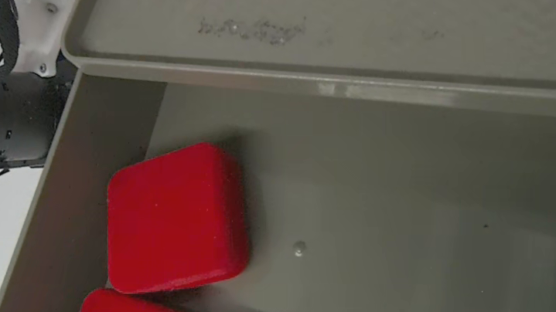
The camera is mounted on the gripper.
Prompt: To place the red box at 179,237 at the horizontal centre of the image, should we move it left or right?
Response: Right

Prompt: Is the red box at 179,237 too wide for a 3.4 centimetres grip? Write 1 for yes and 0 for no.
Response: 1

